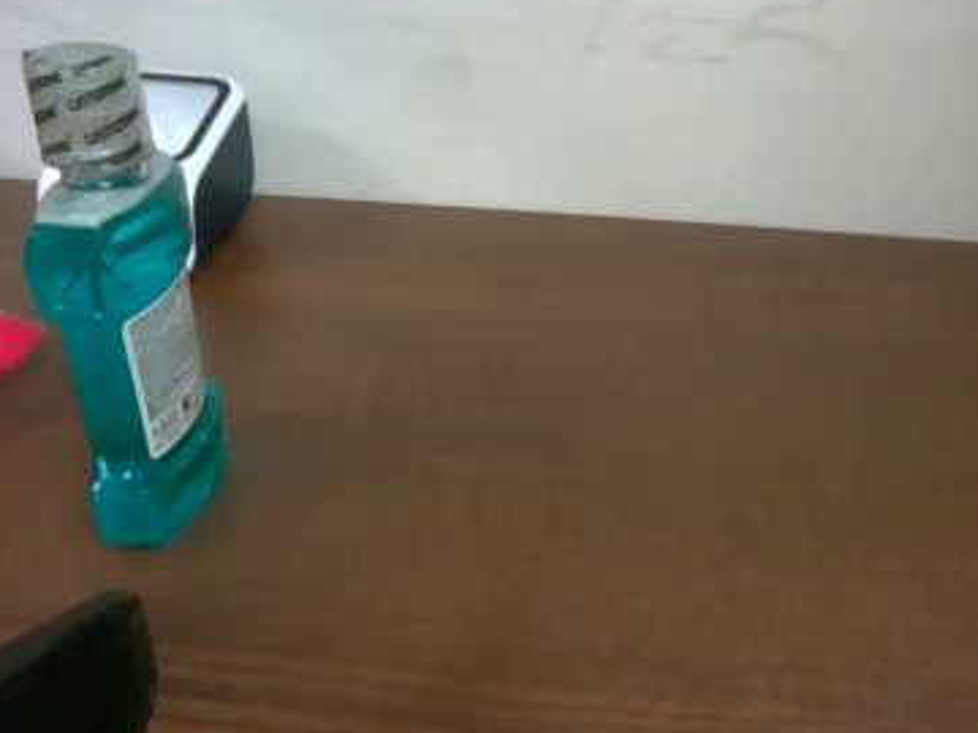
Measured at the fingertips, my distance to the bottle is 23.6 centimetres.
